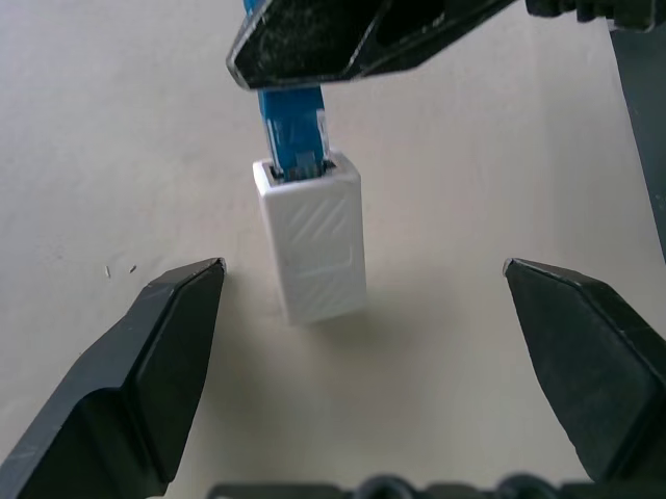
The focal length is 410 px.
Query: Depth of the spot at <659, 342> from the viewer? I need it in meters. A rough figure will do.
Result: Approximately 0.06 meters
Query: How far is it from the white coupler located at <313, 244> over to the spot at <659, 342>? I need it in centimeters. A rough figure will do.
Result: Approximately 6 centimeters
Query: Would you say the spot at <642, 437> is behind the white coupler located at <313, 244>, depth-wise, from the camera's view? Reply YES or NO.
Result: NO
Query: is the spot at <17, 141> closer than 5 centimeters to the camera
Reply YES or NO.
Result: NO
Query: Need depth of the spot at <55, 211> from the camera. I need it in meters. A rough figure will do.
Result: Approximately 0.10 meters
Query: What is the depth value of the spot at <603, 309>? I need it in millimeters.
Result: Approximately 71 millimeters
